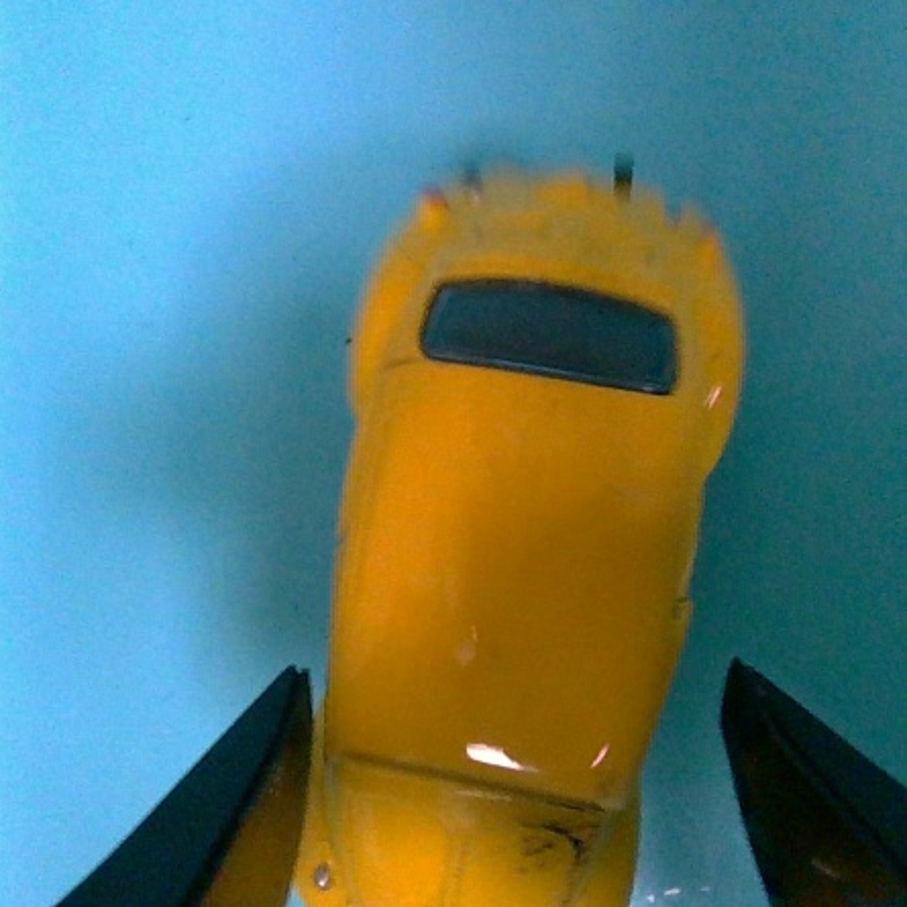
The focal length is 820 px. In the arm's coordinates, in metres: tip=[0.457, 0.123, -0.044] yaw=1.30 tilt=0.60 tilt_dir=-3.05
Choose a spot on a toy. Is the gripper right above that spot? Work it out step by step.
Toy: at (545, 378)
Spot straight below the gripper: (500, 672)
Error right in the picture ≈ 0.006 m
Error up in the picture ≈ 0.034 m
Picture right, in the arm's axes = (cos(yaw), sin(yaw)) = (cos(1.30), sin(1.30)) = (0.267, 0.964)
Picture up, in the arm's axes = (-sin(yaw), cos(yaw)) = (-0.964, 0.267)
Move = error right × picture right + error up × picture up = 0.006 × (0.267, 0.964) + 0.034 × (-0.964, 0.267) = (-0.031, 0.015) m
Goal = tip + move = (0.457, 0.123) + (-0.031, 0.015) = (0.426, 0.138) m
Distance to move = √((-0.031)² + 0.015²) = 0.034 m
Lined up (within 0.02 m)? 0.034 ≥ 0.02, so no
